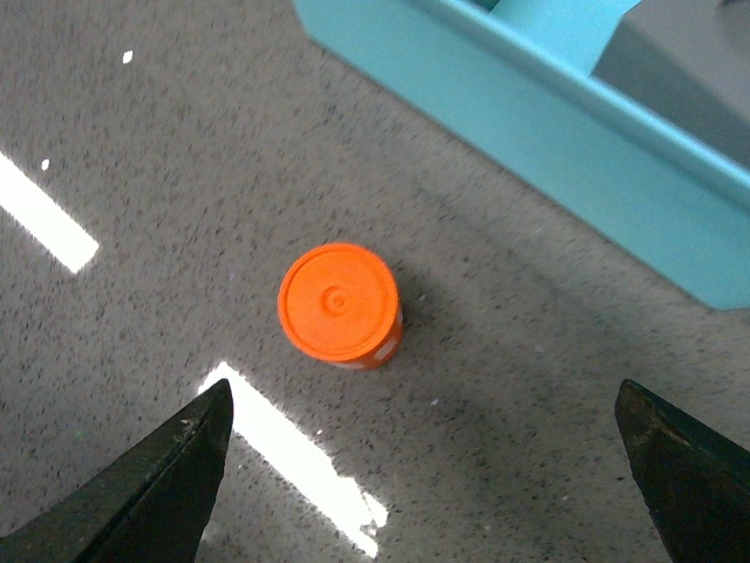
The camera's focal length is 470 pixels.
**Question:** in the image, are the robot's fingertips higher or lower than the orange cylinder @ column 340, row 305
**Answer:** Lower.

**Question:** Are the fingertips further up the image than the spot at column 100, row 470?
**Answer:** Yes.

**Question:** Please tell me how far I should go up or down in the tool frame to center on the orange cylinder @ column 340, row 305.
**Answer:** 2.4cm down.

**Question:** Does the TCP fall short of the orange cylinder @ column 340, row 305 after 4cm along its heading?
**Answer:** Yes.

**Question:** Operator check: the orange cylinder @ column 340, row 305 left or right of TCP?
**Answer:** Left.

